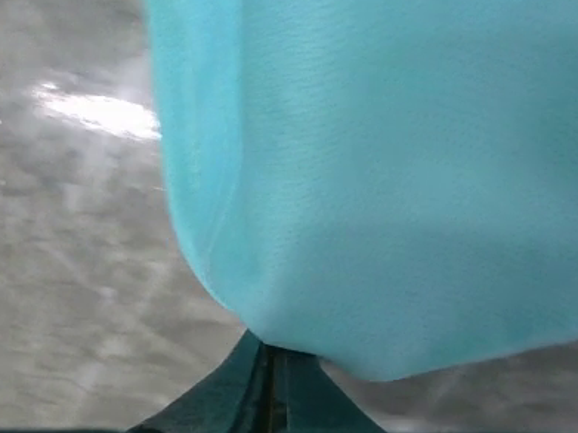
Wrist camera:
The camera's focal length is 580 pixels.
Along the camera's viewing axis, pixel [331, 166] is 12 cm out.
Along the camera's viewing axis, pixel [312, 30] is 11 cm out.
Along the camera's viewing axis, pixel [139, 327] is 16 cm out.
